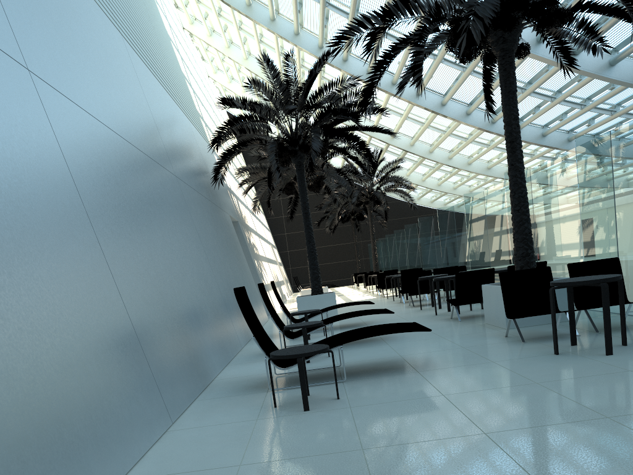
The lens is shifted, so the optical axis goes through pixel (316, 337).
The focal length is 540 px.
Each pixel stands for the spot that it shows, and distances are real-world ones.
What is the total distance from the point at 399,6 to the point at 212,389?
6211mm

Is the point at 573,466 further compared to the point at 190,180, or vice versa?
the point at 190,180

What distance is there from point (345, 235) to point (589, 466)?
1430 inches

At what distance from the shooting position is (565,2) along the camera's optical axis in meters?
11.8

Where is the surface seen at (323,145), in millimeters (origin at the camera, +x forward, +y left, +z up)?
(13490, -178, 4824)

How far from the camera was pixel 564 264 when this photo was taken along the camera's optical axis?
9.60m

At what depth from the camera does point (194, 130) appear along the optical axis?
14765 mm

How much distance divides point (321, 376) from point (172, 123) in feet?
25.2

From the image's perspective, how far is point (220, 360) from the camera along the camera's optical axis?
25.7 ft

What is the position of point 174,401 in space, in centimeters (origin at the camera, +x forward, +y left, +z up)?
(519, 137, -61)

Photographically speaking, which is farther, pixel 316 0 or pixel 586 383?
pixel 316 0

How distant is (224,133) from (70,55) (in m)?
6.65

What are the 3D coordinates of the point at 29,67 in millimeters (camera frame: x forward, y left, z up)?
(4611, 2457, 2315)

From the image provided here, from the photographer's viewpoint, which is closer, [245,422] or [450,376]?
[245,422]

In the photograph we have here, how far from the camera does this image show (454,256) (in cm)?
1633

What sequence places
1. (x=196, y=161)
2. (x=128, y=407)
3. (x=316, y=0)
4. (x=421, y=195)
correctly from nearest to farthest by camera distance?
(x=128, y=407) < (x=196, y=161) < (x=316, y=0) < (x=421, y=195)

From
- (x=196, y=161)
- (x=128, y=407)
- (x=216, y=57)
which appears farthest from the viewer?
(x=216, y=57)

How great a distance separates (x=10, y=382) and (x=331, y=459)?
1897 millimetres

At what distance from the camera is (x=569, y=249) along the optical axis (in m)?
9.35

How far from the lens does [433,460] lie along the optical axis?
3.23 m

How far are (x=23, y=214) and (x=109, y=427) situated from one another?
5.02 ft

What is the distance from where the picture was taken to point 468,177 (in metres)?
28.6

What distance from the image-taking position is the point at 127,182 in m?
6.31
